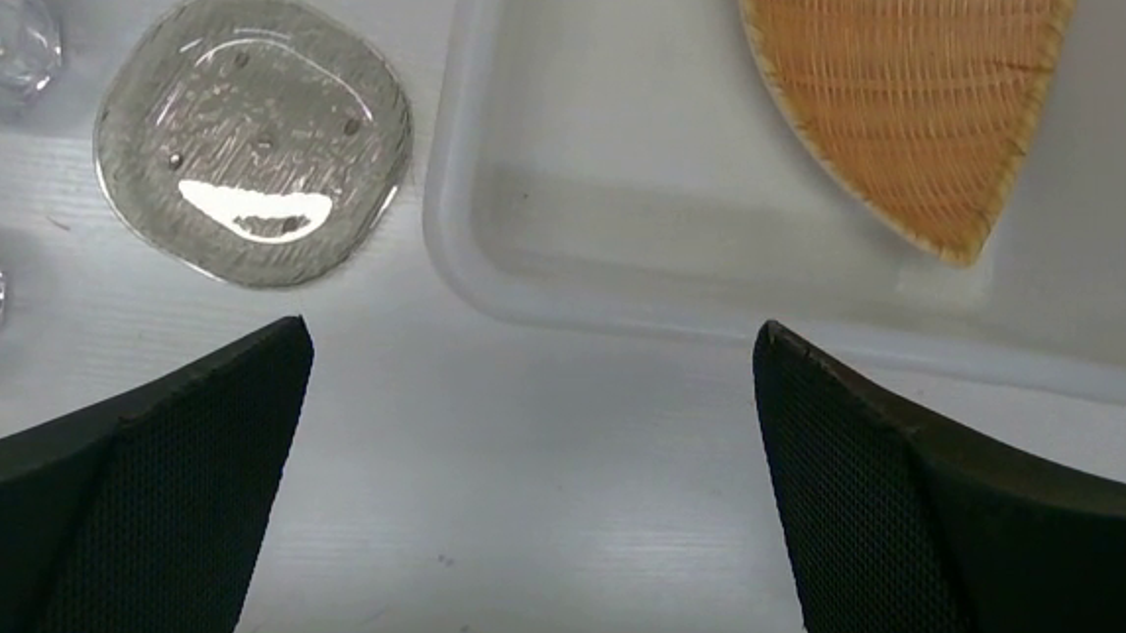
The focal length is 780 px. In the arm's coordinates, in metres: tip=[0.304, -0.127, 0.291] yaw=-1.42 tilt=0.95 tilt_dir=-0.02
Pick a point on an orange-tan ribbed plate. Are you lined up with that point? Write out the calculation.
Orange-tan ribbed plate: pixel (904, 12)
Going straight down, the gripper lands at: (429, 300)
Offset right in the picture ≈ 0.280 m
Offset up in the picture ≈ 0.176 m
Picture right, in the arm's axes = (cos(yaw), sin(yaw)) = (cos(-1.42), sin(-1.42)) = (0.150, -0.989)
Picture up, in the arm's axes = (-sin(yaw), cos(yaw)) = (0.989, 0.150)
Move = offset right × picture right + offset up × picture up = 0.280 × (0.150, -0.989) + 0.176 × (0.989, 0.150) = (0.216, -0.251) m
Goal = tip + move = (0.304, -0.127) + (0.216, -0.251) = (0.520, -0.378) m
Length of the move = √(0.216² + (-0.251)²) = 0.331 m
Lined up (within 0.02 m)? 0.331 ≥ 0.02, so no
